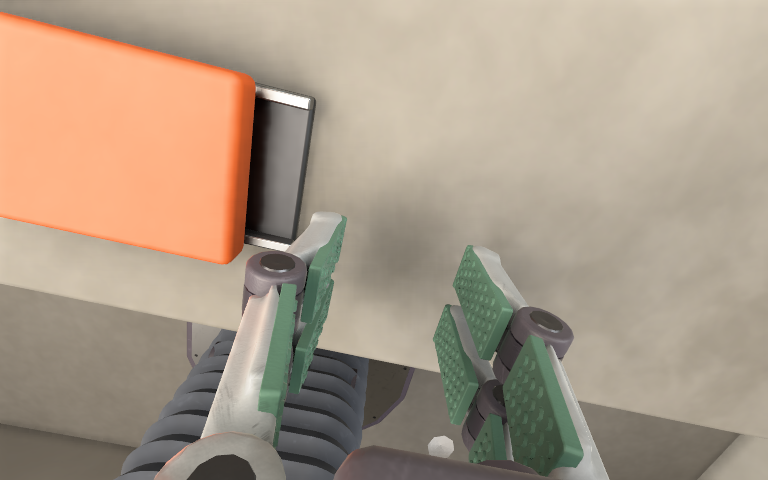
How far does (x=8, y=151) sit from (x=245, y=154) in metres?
0.085

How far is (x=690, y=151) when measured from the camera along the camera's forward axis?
0.148m

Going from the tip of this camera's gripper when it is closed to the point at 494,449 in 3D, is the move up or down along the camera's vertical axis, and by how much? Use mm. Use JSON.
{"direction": "down", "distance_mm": 31}

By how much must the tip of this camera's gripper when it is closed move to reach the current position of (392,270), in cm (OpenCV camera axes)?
(0.1, -0.9, 4.2)

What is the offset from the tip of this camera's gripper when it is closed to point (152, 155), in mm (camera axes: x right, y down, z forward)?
(-89, -56, -9)

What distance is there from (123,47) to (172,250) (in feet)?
0.241

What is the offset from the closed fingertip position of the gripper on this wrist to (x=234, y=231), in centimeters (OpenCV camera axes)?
(-6.5, -2.9, 0.6)

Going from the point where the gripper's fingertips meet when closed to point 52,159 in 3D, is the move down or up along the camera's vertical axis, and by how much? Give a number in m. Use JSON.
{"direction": "up", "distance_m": 0.055}

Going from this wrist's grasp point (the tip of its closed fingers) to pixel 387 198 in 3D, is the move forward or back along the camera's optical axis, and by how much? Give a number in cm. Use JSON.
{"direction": "forward", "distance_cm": 2.7}

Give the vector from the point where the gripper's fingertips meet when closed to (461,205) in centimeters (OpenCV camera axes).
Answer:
(3.3, -4.1, 2.7)

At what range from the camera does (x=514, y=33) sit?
13.3cm

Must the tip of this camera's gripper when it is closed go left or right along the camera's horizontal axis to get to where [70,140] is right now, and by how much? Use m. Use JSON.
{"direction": "left", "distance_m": 0.117}

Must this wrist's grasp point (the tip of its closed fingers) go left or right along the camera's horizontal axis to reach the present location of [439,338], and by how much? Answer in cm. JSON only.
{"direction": "right", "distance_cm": 2.1}

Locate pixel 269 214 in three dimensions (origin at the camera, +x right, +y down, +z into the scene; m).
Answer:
(-0.054, -0.012, 0.161)

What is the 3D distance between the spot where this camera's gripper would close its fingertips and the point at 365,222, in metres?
0.048

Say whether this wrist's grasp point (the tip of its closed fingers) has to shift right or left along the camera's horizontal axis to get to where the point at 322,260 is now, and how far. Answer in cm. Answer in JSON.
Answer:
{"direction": "left", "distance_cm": 2.2}

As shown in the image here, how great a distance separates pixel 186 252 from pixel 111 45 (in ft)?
0.247

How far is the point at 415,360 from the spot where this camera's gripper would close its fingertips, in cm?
8.0

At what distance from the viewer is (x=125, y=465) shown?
1.411ft

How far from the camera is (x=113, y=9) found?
13.3cm
